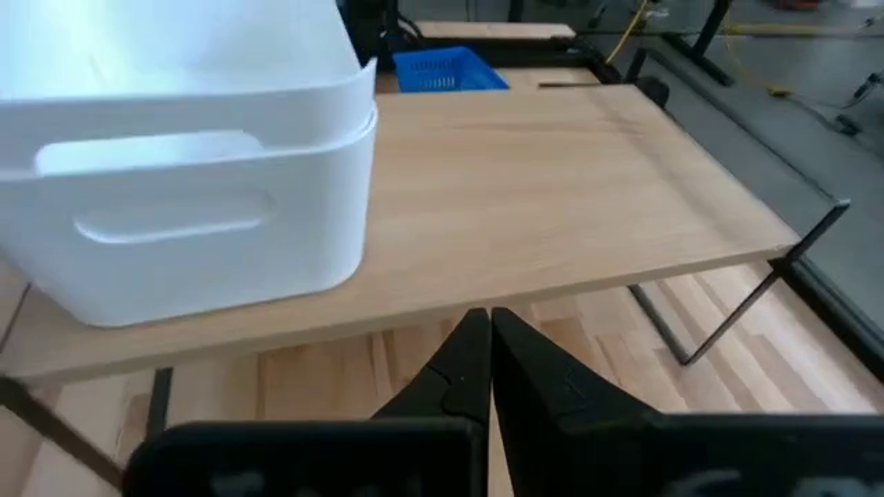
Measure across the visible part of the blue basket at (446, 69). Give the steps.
Physical size ≈ 12.9 cm
Edge pixels: (397, 71), (491, 67)
Apparent size = √((491 - 397)² + (71 - 67)²) = 94 px
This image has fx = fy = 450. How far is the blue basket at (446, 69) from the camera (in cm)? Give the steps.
Distance from the camera = focal length × physical size / apparent size = 450 × 12.9 / 94 = 61.8 cm
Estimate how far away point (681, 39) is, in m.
3.474
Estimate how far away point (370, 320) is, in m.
0.207
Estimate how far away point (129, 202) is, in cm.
14.8
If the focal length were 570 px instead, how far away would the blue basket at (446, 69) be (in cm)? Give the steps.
Distance from the camera = focal length × physical size / apparent size = 570 × 12.9 / 94 = 78.2 cm
